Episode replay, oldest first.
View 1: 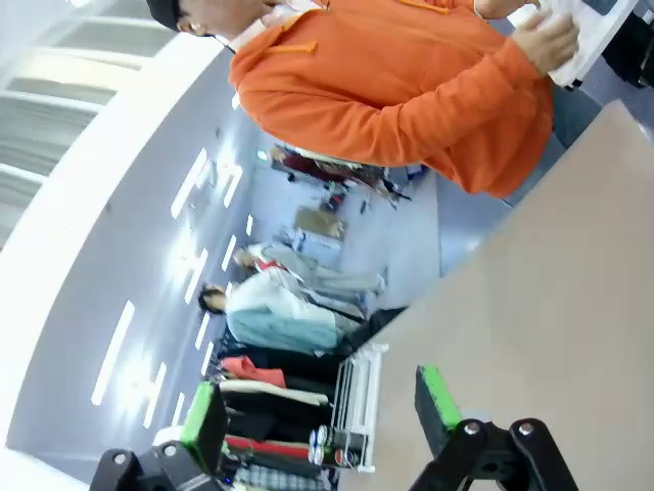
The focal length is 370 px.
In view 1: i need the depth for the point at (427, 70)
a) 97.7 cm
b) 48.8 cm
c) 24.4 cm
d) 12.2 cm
b)
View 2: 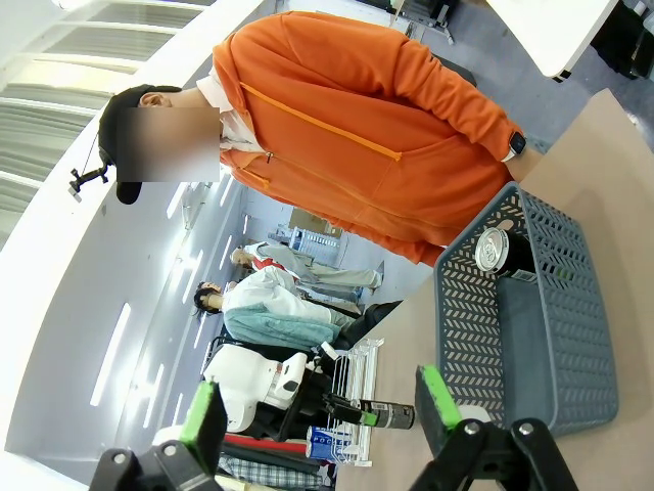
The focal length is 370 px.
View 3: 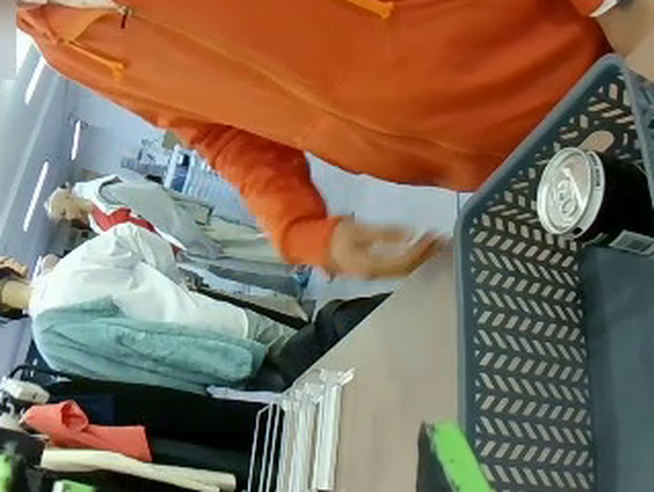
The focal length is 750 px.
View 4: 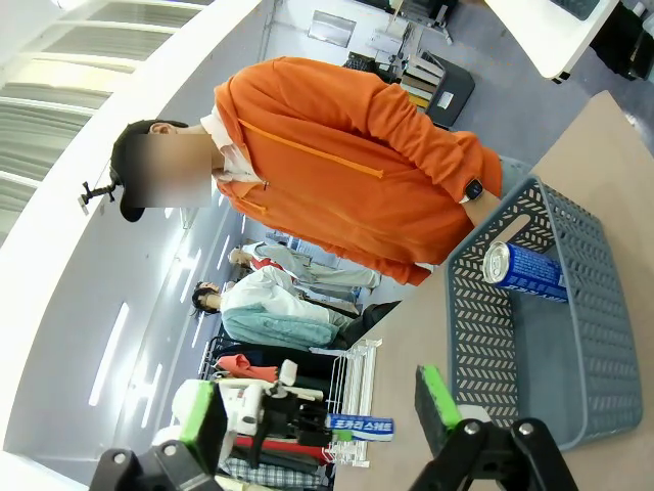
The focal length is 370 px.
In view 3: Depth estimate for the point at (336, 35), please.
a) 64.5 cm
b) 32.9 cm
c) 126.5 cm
a)
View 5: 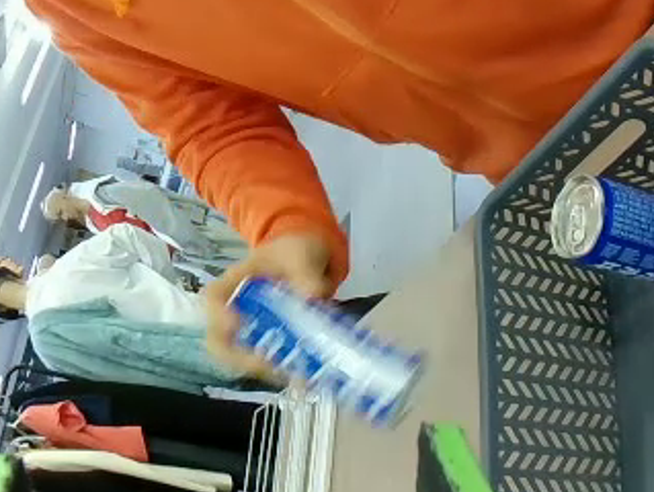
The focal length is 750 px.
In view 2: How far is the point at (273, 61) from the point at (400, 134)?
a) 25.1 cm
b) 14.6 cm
a)
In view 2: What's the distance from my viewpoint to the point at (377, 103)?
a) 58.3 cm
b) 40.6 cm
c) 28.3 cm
a)
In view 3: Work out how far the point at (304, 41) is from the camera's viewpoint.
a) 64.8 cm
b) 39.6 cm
a)
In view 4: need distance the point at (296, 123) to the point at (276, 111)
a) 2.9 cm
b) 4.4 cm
b)
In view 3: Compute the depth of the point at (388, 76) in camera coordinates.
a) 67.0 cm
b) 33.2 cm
a)
